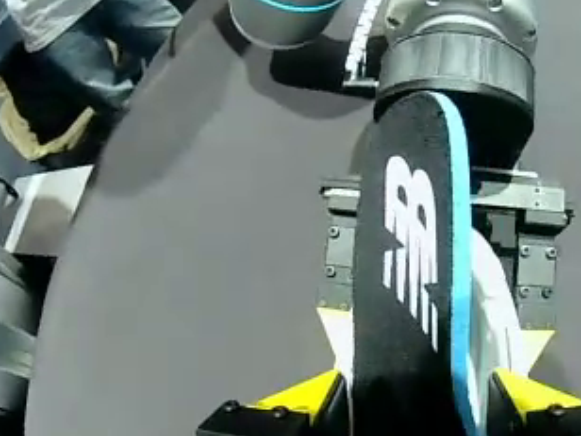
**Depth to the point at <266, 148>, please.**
34.9 cm

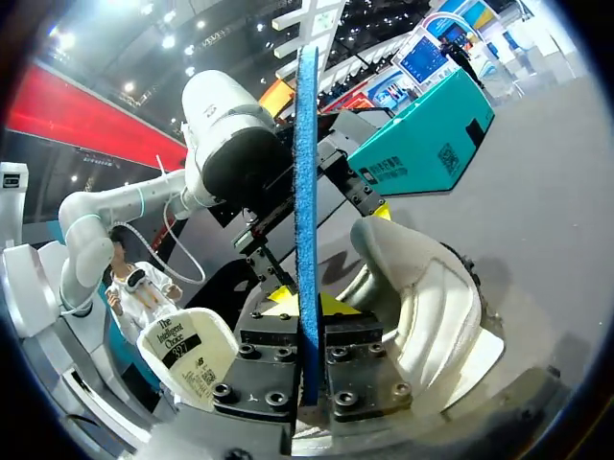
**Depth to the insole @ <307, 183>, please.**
7.5 cm

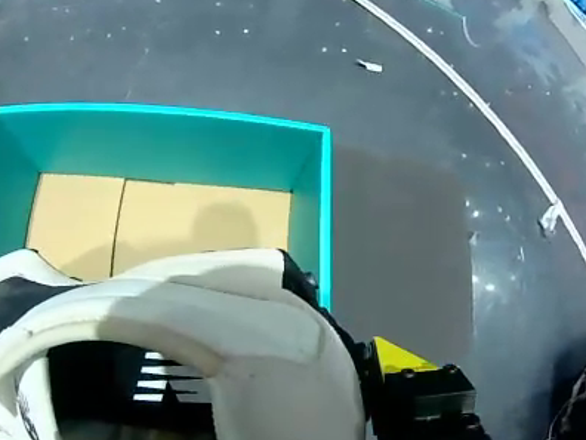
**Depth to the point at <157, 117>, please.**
24.6 cm

